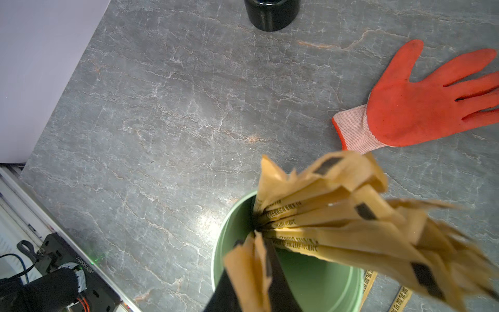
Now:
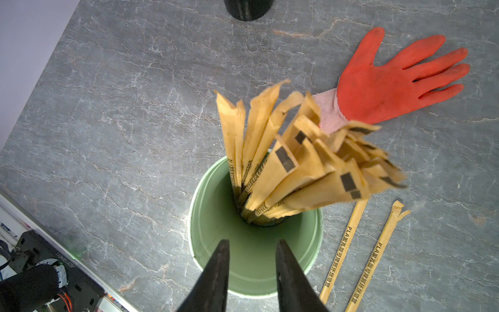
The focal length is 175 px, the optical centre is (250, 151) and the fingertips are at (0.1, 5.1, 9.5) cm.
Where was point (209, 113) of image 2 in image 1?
[228, 126]
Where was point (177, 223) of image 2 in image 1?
[192, 237]
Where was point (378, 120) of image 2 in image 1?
[413, 142]
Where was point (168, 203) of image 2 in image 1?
[184, 216]
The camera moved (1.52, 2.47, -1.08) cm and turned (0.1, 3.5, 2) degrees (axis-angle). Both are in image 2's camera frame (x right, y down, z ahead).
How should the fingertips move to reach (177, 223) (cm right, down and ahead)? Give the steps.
Same point in image 1: (192, 237)
Lens distortion: small
With the camera's turn undone = (192, 237) rotated by (-0.1, -3.5, -2) degrees = (183, 241)
Parallax in y = 241 - 223 = 18 px
Pixels from centre = 241 - 151 = 90 px
Depth = (focal length * move down - pixels from centre * move ahead) / parallax = (175 * 2.47 - 90 * (-1.08)) / 18 = (432.25 - (-97.2)) / 18 = 529.45 / 18 = 29.4 cm
Right of the camera ~ -12.3 cm
Down from the camera ~ 11.2 cm
From the fingertips = (right, down, depth) - fingertips = (-12.3, 11.2, 29.4) - (0.1, 5.1, 9.5) = (-12.4, 6.1, 19.9) cm
If I closed now, would that point be between the fingertips? no
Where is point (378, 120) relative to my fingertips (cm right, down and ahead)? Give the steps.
Same point in image 1: (413, 142)
Lens distortion: small, but non-square pixels can throw off triangulation
Estimated depth ~ 26.1 cm
Right of the camera ~ 19.0 cm
Down from the camera ~ -4.4 cm
From the fingertips = (right, down, depth) - fingertips = (19.0, -4.4, 26.1) - (0.1, 5.1, 9.5) = (18.9, -9.5, 16.6) cm
If I closed now, would that point be between the fingertips? no
